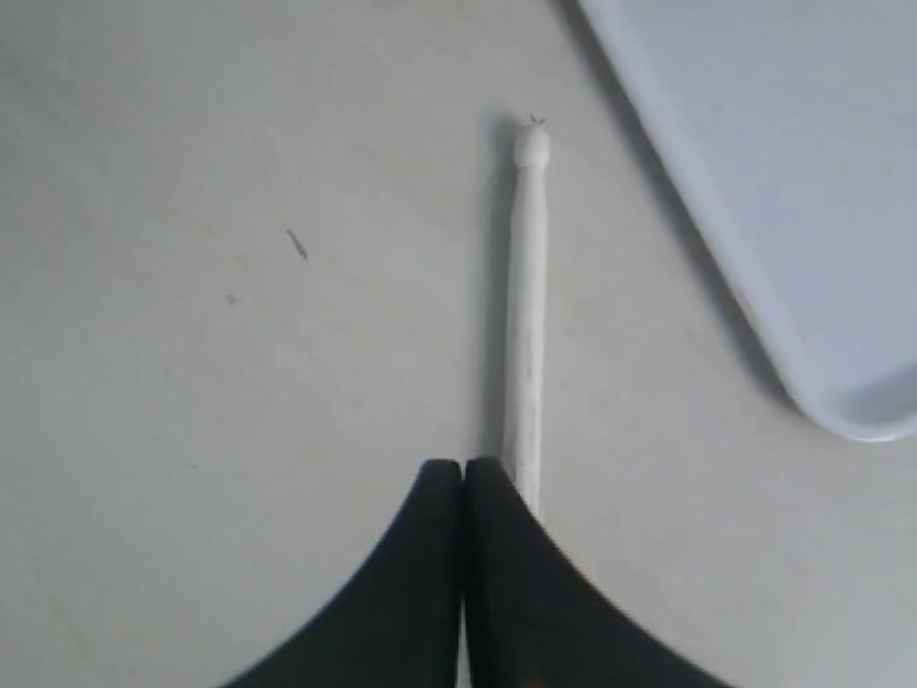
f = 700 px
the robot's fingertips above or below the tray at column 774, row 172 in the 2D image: below
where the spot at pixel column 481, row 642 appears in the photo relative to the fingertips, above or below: below
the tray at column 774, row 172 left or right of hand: right
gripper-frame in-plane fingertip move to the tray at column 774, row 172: right 5.2 in, then up 1.0 in
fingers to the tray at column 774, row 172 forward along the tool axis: 7.6 in
